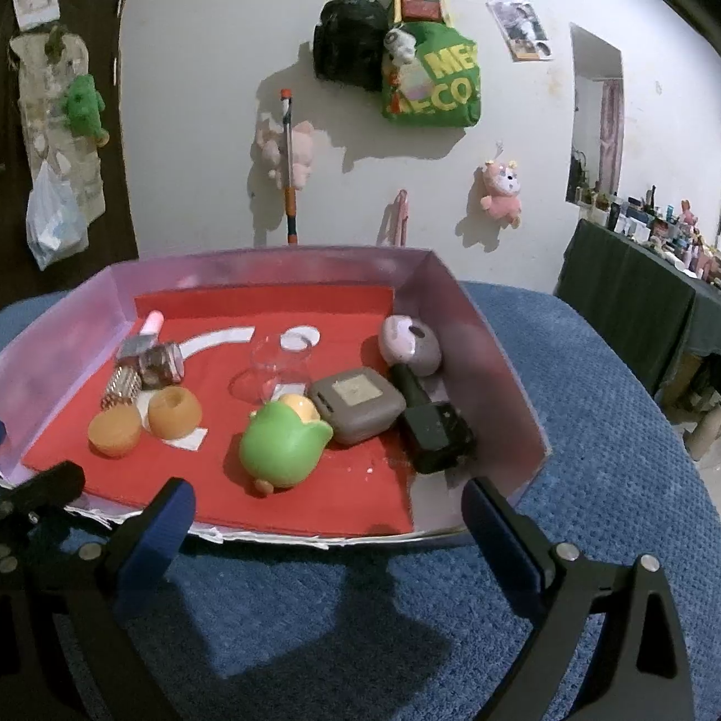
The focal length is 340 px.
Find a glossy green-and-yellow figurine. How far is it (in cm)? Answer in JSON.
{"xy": [284, 441], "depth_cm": 15.5}
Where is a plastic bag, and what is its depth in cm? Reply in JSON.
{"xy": [56, 221], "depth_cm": 60.7}
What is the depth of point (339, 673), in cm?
9.7
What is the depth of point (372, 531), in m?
0.146
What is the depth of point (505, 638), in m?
0.100
